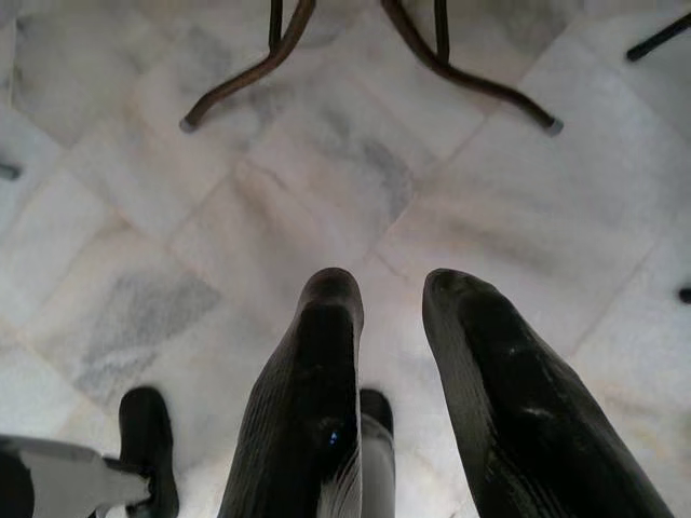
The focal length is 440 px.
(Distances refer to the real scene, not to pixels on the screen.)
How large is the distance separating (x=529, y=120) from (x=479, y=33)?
207mm

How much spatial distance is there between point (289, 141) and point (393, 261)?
281 millimetres

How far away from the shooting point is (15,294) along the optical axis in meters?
0.728

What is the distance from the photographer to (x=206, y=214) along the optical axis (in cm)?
73.5

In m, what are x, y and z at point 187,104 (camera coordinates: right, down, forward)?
(-0.301, -0.291, 0.818)

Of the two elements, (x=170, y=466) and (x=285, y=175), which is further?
(x=285, y=175)

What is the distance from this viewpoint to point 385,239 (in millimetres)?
695

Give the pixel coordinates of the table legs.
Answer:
(474, 81)

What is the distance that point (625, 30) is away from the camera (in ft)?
2.725

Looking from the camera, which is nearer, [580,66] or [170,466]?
[170,466]

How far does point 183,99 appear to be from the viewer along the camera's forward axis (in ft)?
2.698

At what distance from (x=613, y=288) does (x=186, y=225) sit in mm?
689

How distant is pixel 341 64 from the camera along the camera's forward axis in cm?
80.3

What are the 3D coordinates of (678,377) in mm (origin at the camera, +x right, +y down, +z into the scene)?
(476, 171, 622)

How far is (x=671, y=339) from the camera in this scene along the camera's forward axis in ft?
2.086

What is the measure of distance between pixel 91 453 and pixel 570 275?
0.670 meters

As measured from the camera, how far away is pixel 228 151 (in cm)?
76.6

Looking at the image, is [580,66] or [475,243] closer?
[475,243]
